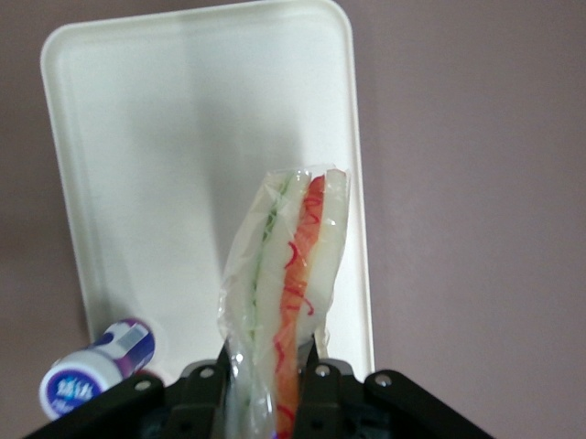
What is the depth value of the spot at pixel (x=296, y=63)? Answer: 304 mm
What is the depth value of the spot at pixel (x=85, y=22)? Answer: 305 mm
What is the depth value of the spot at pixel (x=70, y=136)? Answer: 320 mm
